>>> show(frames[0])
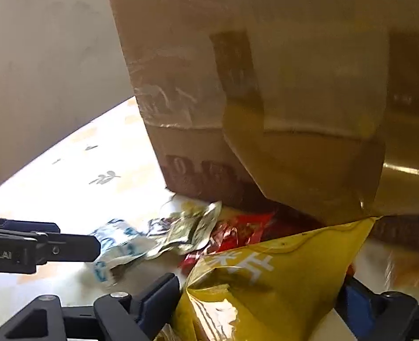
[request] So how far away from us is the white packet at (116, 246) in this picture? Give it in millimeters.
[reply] around 255mm
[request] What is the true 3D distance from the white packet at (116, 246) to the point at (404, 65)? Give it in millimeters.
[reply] around 241mm
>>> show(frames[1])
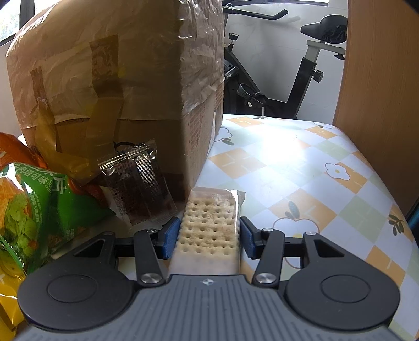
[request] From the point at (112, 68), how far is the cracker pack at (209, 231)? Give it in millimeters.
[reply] around 141mm
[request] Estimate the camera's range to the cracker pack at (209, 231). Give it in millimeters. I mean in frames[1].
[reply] around 116mm
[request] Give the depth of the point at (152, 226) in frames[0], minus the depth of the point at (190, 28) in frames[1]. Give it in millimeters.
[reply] 190mm
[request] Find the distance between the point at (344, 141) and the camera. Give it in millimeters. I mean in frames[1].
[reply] around 321mm
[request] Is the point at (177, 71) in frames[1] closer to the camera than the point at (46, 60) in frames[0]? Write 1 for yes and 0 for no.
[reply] 1
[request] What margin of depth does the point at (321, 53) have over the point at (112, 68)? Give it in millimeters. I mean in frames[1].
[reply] around 576mm
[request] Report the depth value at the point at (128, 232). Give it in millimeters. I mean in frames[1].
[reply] around 164mm
